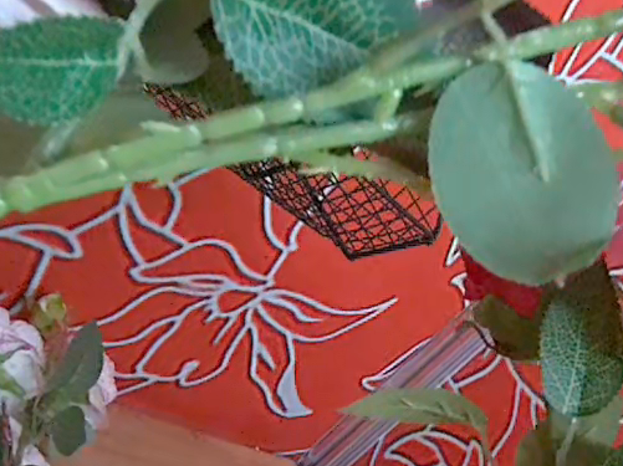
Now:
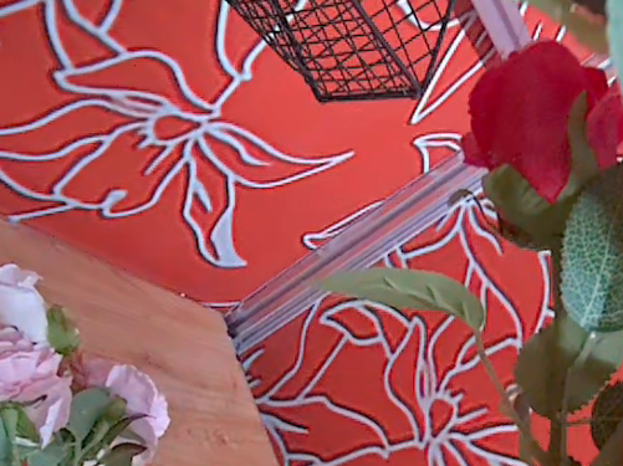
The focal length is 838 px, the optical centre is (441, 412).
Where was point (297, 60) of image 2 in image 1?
[327, 228]
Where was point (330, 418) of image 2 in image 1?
out of view
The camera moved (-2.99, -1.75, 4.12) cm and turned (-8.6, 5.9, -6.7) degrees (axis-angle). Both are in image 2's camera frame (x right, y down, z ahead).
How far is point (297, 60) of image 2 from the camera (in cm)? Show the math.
Match in image 1: (327, 228)
Lens distortion: small, but non-square pixels can throw off triangulation
Depth by eye ≈ 49.4 cm
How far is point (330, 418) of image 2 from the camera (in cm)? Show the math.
Match in image 1: out of view, so can't triangulate
Depth by eye ≈ 91.0 cm
